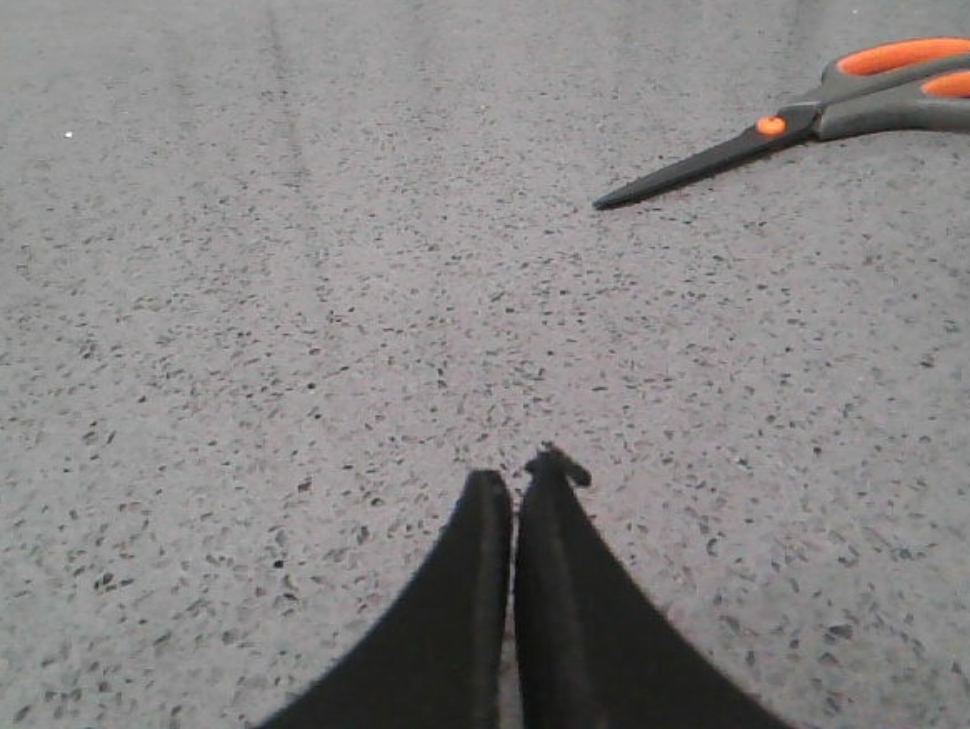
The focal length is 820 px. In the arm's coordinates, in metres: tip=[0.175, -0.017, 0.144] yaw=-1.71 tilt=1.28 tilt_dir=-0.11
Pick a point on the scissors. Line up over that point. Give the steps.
Scissors: at (832, 114)
Spot straight below the gripper: (523, 673)
Error right in the image: about 0.115 m
Error up in the image: about 0.212 m
Image right, in the arm's axes = (cos(yaw), sin(yaw)) = (cos(-1.71), sin(-1.71)) = (-0.139, -0.990)
Image up, in the arm's axes = (-sin(yaw), cos(yaw)) = (0.990, -0.139)
Move = error right * image right + error up * image up = 0.115 * (-0.139, -0.990) + 0.212 * (0.990, -0.139) = (0.194, -0.143) m
Target = tip + move = (0.175, -0.017) + (0.194, -0.143) = (0.369, -0.160) m
Length of the move = sqrt(0.194^2 + (-0.143)^2) = 0.241 m
Already lined up (within 0.02 m)? 0.241 >= 0.02, so no
